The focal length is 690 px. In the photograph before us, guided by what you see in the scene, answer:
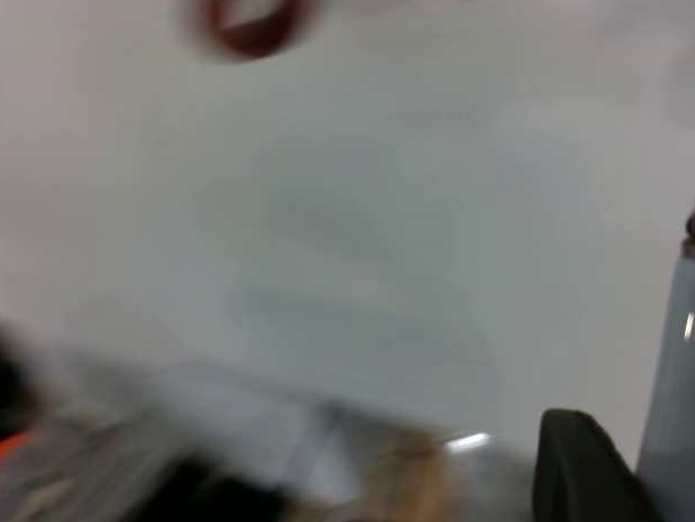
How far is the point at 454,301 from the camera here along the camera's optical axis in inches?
13.23

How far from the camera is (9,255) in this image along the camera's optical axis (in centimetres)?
54.2

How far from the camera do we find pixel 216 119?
13.71 inches

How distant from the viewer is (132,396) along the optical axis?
569 mm

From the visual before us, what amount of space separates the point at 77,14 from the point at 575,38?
24.9 cm

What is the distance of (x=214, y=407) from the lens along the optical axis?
20.06 inches

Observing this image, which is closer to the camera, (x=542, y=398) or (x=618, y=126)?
(x=618, y=126)

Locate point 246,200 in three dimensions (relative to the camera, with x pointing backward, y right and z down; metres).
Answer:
(-0.370, -0.054, -0.032)

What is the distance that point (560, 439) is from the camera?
11.1 centimetres

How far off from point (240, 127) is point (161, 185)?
0.267 feet

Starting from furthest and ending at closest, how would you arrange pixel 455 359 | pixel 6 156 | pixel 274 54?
pixel 6 156
pixel 455 359
pixel 274 54

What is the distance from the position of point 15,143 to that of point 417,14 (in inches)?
12.11

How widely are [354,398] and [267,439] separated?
108mm

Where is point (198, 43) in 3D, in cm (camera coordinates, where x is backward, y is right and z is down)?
(-32.8, -7.0, -10.2)

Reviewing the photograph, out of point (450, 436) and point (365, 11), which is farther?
point (450, 436)

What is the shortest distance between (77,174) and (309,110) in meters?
0.194

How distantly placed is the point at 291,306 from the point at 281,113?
12.3cm

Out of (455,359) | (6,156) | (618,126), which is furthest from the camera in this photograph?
(6,156)

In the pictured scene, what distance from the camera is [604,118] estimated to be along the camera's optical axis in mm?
250

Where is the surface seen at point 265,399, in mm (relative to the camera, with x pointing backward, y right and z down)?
(-468, -56, 94)

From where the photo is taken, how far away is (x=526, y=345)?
328mm

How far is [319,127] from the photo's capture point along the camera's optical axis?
31.8 cm

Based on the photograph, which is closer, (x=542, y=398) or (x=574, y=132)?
(x=574, y=132)
